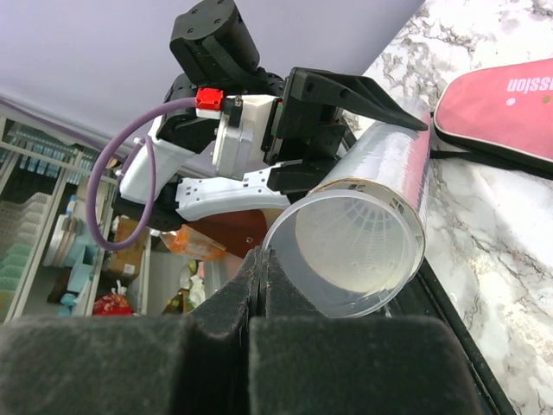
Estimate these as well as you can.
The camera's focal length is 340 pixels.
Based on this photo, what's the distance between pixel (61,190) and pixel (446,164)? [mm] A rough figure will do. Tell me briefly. The estimated distance from pixel (446,164) to pixel (61,190) is 2440 millimeters.
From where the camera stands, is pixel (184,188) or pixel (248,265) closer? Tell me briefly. Of pixel (184,188) and pixel (248,265), the lower depth value goes to pixel (248,265).
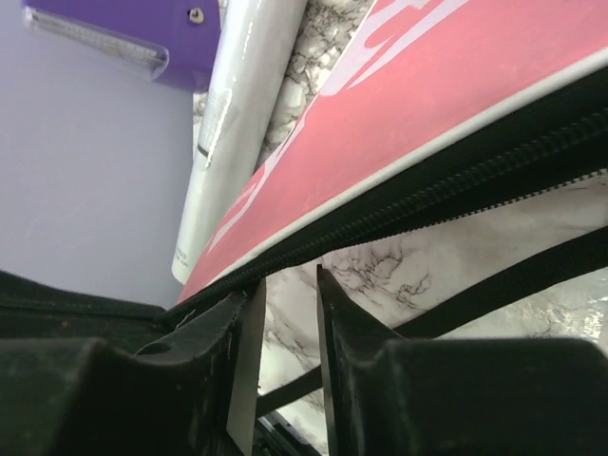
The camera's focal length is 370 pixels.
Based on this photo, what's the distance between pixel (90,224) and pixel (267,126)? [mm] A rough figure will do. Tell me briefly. The estimated distance from pixel (267,126) to pixel (90,224) is 324 millimeters.
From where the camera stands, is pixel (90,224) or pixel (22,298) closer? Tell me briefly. Of pixel (90,224) and pixel (22,298), the lower depth value goes to pixel (22,298).
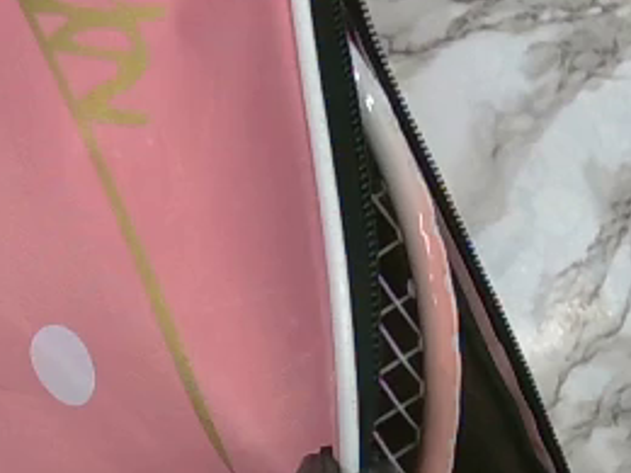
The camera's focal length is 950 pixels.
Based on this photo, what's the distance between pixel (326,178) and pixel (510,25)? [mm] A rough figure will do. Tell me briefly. The estimated distance from pixel (510,25) to pixel (326,178) is 264 millimeters.
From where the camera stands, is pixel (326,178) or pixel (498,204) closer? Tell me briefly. Of pixel (326,178) and pixel (498,204), the lower depth value goes to pixel (326,178).
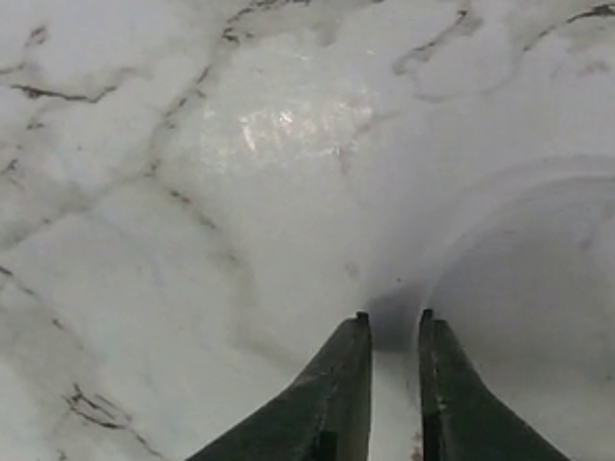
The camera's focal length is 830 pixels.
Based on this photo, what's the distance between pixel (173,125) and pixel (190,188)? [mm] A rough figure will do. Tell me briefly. The estimated distance from pixel (190,188) to pixel (173,125) is 12 millimeters.
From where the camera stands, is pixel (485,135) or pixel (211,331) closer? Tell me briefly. Of pixel (485,135) and pixel (211,331), the lower depth value goes to pixel (485,135).
